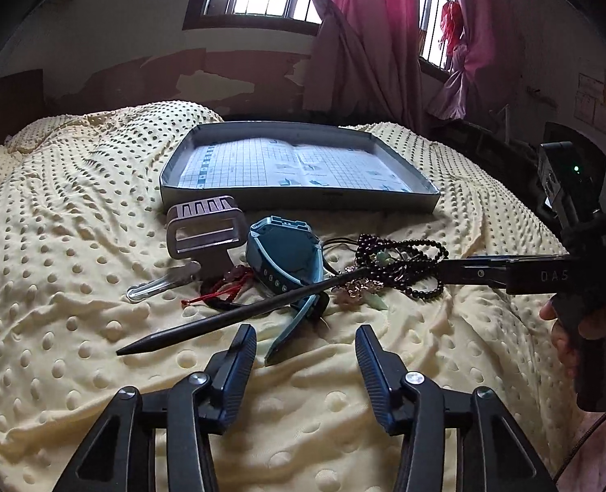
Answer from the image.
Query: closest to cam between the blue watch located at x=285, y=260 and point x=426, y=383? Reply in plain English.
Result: Measured from the camera, the closer of the blue watch located at x=285, y=260 and point x=426, y=383 is point x=426, y=383.
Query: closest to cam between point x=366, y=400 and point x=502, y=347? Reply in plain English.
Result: Measured from the camera, the closer of point x=366, y=400 and point x=502, y=347 is point x=366, y=400.
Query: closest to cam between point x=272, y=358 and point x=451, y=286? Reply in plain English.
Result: Measured from the camera, the closer of point x=272, y=358 and point x=451, y=286 is point x=272, y=358.
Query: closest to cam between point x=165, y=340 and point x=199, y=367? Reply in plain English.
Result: Measured from the camera, the closer of point x=165, y=340 and point x=199, y=367 is point x=165, y=340.
